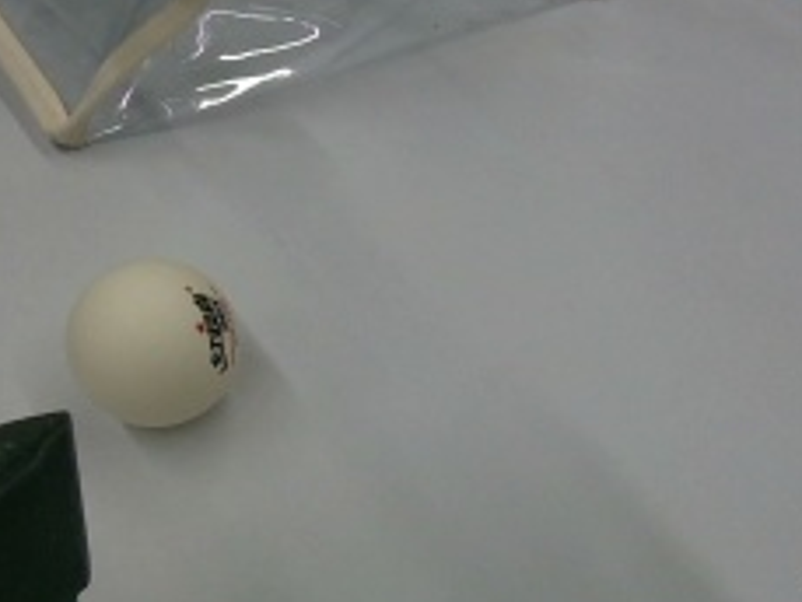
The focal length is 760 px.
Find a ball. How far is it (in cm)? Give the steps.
Location: (155, 344)
Edge pixels: (68, 344), (236, 344)
Size in the image = 236 − 68 = 168 px
Actual size ≈ 3.7 cm
Distance = focal length × actual size ÷ size in the image = 760 × 3.7 ÷ 168 = 16.7 cm
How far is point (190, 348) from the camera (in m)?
0.167
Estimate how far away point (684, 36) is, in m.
0.322
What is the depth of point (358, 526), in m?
0.183
